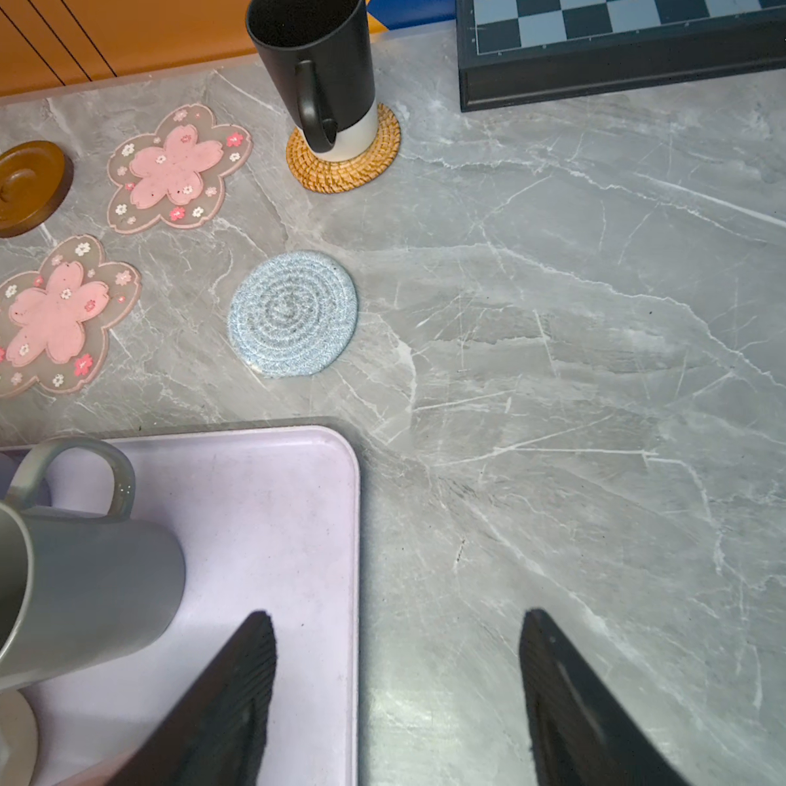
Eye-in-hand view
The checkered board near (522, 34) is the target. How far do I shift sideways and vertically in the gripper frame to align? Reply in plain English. Aligning the claw with the checkered board near (522, 34) in the gripper's own frame takes 111 millimeters right and 163 millimeters up.
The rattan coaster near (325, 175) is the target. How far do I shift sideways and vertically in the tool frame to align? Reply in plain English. To center the rattan coaster near (325, 175) on the tool axis, the gripper moves 58 millimeters left and 63 millimeters up.
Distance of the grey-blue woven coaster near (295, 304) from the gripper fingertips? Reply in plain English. The Euclidean distance from the gripper fingertips to the grey-blue woven coaster near (295, 304) is 287 millimeters.
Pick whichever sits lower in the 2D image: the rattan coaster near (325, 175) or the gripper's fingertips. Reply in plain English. The gripper's fingertips are lower in the 2D image.
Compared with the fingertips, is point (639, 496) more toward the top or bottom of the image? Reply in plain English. Point (639, 496) is nearer the top of the image than the fingertips.
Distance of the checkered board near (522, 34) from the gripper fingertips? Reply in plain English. The Euclidean distance from the gripper fingertips to the checkered board near (522, 34) is 436 millimeters.
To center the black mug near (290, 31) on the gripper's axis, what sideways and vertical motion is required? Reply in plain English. To center the black mug near (290, 31) on the tool axis, the gripper moves 80 millimeters left and 163 millimeters up.
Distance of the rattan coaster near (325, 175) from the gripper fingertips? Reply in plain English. The Euclidean distance from the gripper fingertips to the rattan coaster near (325, 175) is 377 millimeters.
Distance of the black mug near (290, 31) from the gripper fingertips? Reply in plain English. The Euclidean distance from the gripper fingertips to the black mug near (290, 31) is 415 millimeters.
